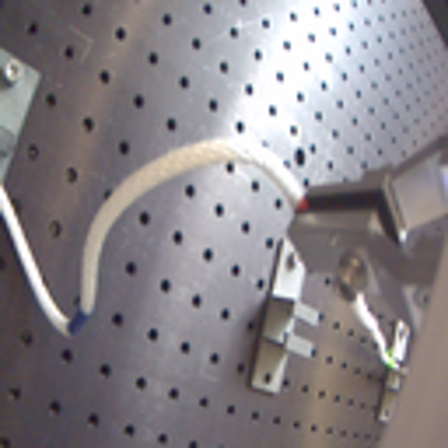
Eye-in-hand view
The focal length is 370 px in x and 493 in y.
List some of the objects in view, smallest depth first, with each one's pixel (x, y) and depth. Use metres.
silver metal bracket: [19, 82], 0.174 m
silver metal bracket: [278, 337], 0.275 m
metal plate: [341, 89], 0.337 m
silver metal bracket: [393, 383], 0.382 m

